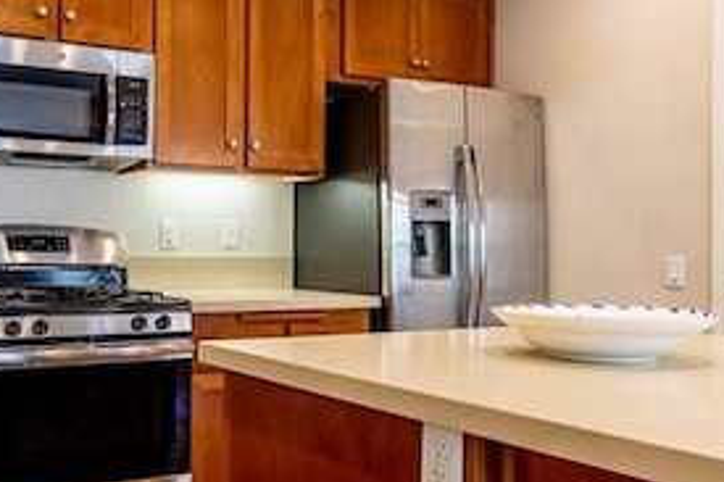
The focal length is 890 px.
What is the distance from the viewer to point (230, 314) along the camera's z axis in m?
3.07

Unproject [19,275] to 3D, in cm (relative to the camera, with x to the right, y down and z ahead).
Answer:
(-122, 12, 302)

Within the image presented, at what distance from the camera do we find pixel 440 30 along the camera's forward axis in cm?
404

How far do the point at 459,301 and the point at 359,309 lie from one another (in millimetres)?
463

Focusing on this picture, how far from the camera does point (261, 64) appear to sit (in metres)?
3.47

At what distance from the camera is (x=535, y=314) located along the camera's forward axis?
1.46 metres

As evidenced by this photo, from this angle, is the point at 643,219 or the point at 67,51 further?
the point at 643,219

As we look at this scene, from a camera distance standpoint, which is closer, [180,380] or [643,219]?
[180,380]

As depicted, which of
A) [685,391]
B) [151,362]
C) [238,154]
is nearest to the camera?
[685,391]

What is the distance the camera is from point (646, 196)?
365cm

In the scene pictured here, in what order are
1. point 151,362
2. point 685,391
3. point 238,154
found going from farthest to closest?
point 238,154
point 151,362
point 685,391

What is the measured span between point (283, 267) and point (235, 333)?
0.83 m

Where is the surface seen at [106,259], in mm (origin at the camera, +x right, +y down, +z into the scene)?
(-969, 69, 3263)

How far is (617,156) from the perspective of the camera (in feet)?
12.3

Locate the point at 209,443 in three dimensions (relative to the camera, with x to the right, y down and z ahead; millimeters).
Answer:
(-533, 706, 3034)

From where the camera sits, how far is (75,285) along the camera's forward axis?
10.3ft

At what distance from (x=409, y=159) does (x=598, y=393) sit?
2.43 meters

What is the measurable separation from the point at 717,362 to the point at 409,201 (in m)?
2.02

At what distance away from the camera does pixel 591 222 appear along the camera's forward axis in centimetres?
384

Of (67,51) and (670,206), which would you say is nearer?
(67,51)

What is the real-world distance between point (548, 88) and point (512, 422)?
3.20 metres

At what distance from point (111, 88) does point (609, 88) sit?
6.51 ft

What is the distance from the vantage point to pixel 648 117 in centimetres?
366
